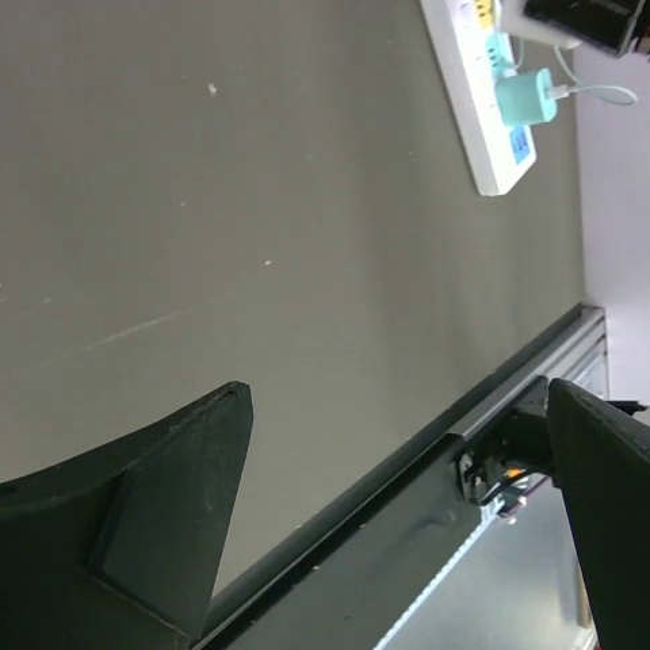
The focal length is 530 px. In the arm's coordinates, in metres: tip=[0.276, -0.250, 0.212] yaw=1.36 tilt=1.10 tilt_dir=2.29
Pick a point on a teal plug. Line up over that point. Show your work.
Teal plug: at (524, 95)
Going straight down, the gripper lands at: (117, 343)
Offset right in the picture ≈ 0.319 m
Offset up in the picture ≈ 0.194 m
Picture right, in the arm's axes = (cos(yaw), sin(yaw)) = (cos(1.36), sin(1.36)) = (0.209, 0.978)
Picture up, in the arm's axes = (-sin(yaw), cos(yaw)) = (-0.978, 0.209)
Move = offset right · picture right + offset up · picture up = 0.319 · (0.209, 0.978) + 0.194 · (-0.978, 0.209) = (-0.123, 0.353) m
Goal = tip + move = (0.276, -0.250) + (-0.123, 0.353) = (0.153, 0.103) m
Distance to move = √((-0.123)² + 0.353²) = 0.374 m
Lined up already (within 0.02 m)? 0.374 ≥ 0.02, so no
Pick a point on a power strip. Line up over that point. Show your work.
Power strip: at (473, 53)
Going straight down, the gripper lands at: (117, 343)
Offset right in the picture ≈ 0.279 m
Offset up in the picture ≈ 0.225 m
Picture right, in the arm's axes = (cos(yaw), sin(yaw)) = (cos(1.36), sin(1.36)) = (0.209, 0.978)
Picture up, in the arm's axes = (-sin(yaw), cos(yaw)) = (-0.978, 0.209)
Move = offset right · picture right + offset up · picture up = 0.279 · (0.209, 0.978) + 0.225 · (-0.978, 0.209) = (-0.162, 0.320) m
Goal = tip + move = (0.276, -0.250) + (-0.162, 0.320) = (0.114, 0.070) m
Distance to move = √((-0.162)² + 0.320²) = 0.359 m
Lined up already (within 0.02 m)? 0.359 ≥ 0.02, so no
